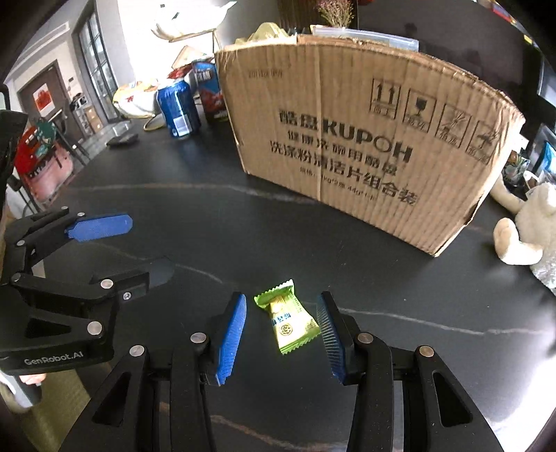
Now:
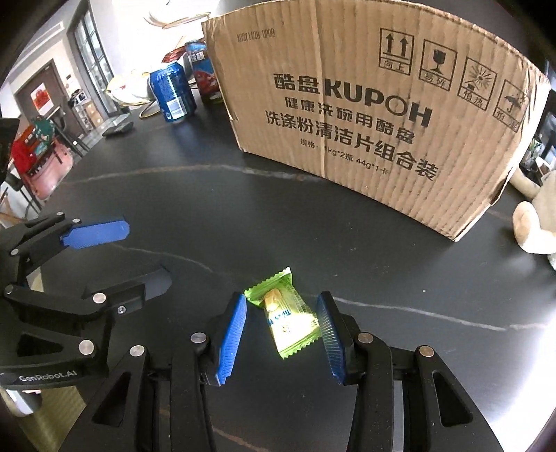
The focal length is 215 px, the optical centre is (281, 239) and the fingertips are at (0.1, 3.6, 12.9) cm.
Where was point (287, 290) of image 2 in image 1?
[289, 297]
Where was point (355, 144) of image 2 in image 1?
[347, 174]
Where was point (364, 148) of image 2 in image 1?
[354, 178]
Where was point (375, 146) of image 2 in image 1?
[364, 176]
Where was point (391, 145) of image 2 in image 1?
[377, 176]
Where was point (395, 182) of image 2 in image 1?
[381, 206]
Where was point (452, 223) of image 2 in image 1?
[431, 241]
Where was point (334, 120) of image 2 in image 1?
[329, 154]
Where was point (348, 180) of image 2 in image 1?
[341, 204]
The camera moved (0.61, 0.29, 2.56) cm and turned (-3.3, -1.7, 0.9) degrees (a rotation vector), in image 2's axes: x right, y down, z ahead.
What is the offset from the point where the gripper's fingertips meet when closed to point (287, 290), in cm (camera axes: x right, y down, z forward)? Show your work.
In image 1: (289, 297)
Lens distortion: small
With the camera's turn undone = (289, 297) rotated by (3.3, 1.7, -0.9) degrees = (296, 284)
Disparity in x = 296 - 287 = 9 px, too small to triangulate
Estimated depth ≈ 12.3 cm
Right of the camera = (x - centre x) · depth / focal length = (287 - 281) · 12.3 / 215 = 0.3 cm
Down from the camera = (y - centre y) · depth / focal length = (290 - 239) · 12.3 / 215 = 2.9 cm
From the fingertips = (right, down, depth) - fingertips = (0.3, 2.9, 12.3) - (0.1, 3.6, 12.9) = (0.2, -0.7, -0.6) cm
Between the fingers? yes
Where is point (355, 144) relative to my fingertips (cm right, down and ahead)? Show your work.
In image 1: (347, 174)
Lens distortion: too large to triangulate
Estimated depth ≈ 12.8 cm
Right of the camera ≈ 5.0 cm
Down from the camera ≈ -6.4 cm
From the fingertips = (right, down, depth) - fingertips = (5.0, -6.4, 12.8) - (0.1, 3.6, 12.9) = (4.9, -10.0, -0.1) cm
Between the fingers? no
